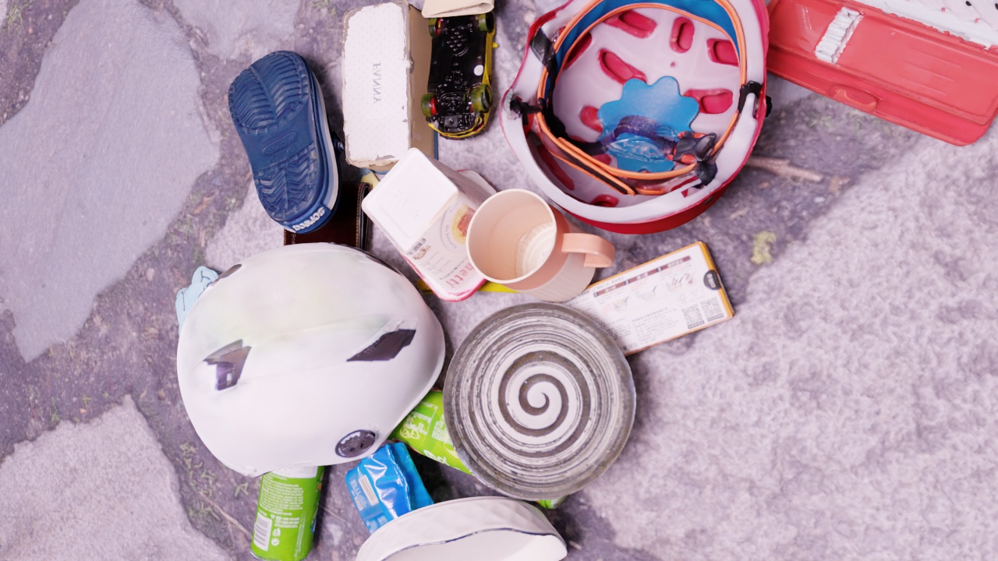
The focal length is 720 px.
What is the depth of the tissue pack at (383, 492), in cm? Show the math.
Edges: (383, 445), (414, 510)
Physical span across the line of sight ≈ 7.5 cm
Span in pixels = √((414 - 383)² + (510 - 445)²) = 72 px
Distance = focal length · physical span / span in pixels = 720 · 7.5 / 72 = 75.0 cm
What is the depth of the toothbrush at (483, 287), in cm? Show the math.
Edges: (416, 286), (513, 290)
Physical span across the line of sight ≈ 9.9 cm
Span in pixels = √((513 - 416)² + (290 - 286)²) = 97 px
Distance = focal length · physical span / span in pixels = 720 · 9.9 / 97 = 73.5 cm
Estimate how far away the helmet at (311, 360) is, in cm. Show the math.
Edges: (176, 360), (444, 360)
Physical span across the line of sight ≈ 25.8 cm
Span in pixels = 444 - 176 = 268 px
Distance = focal length · physical span / span in pixels = 720 · 25.8 / 268 = 69.3 cm
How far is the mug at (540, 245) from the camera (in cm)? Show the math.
Edges: (474, 212), (587, 286)
Physical span across the line of sight ≈ 11.9 cm
Span in pixels = √((587 - 474)² + (286 - 212)²) = 135 px
Distance = focal length · physical span / span in pixels = 720 · 11.9 / 135 = 63.5 cm
